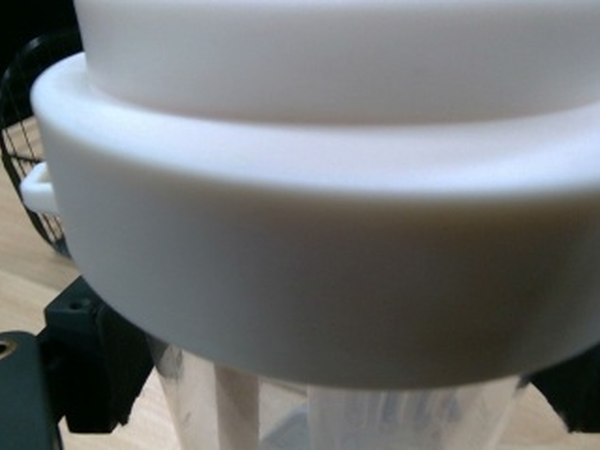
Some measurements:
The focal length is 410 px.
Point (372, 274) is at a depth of 0.044 m.
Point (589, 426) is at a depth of 0.075 m.
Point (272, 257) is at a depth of 0.044 m.
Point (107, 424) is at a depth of 0.074 m.
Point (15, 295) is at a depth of 0.315 m.
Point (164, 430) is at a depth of 0.237 m.
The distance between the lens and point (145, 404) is 0.248 m.
